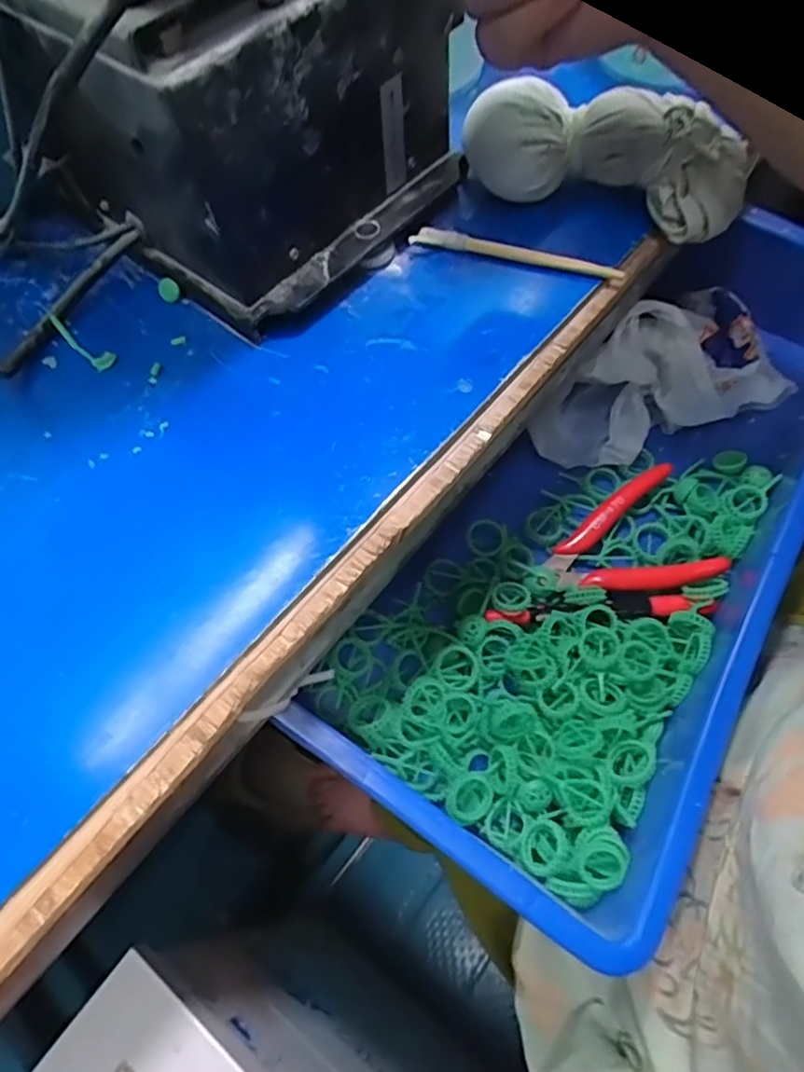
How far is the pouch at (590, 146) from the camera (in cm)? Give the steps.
Opposite edges: (466, 114), (747, 185)
Real span: about 14.4 cm
Span in pixels = sqrt((747 - 466)^2 + (185 - 114)^2) = 290 px
Focal length: about 630 px
Distance = focal length * real span / span in pixels = 630 * 14.4 / 290 = 31.3 cm
